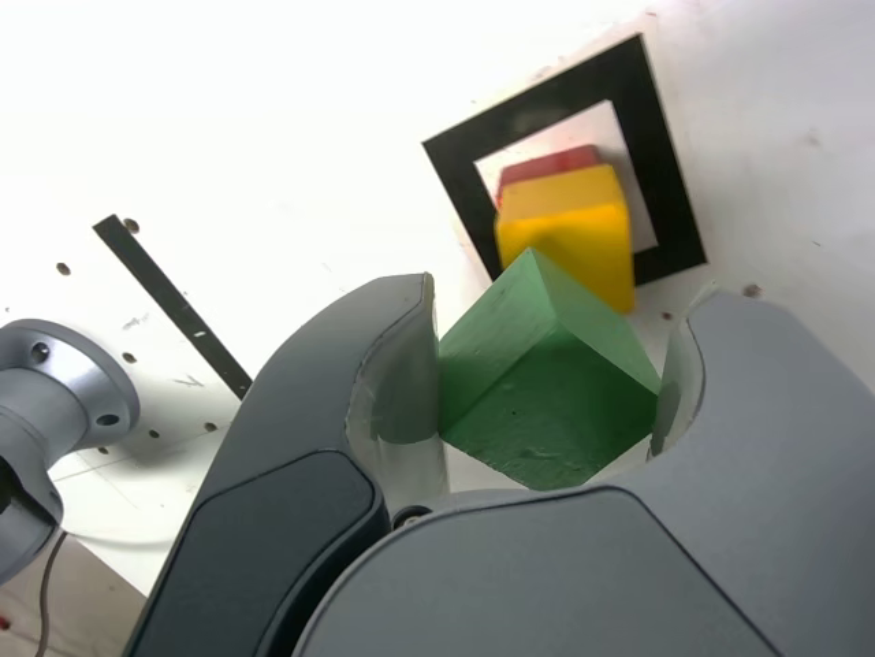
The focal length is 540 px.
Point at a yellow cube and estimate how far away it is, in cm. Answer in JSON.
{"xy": [569, 215], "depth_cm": 16.5}
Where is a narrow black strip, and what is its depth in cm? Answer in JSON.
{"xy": [111, 229], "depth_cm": 29.3}
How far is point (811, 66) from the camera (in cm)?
19.9
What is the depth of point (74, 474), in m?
0.43
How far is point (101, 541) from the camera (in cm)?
48.6
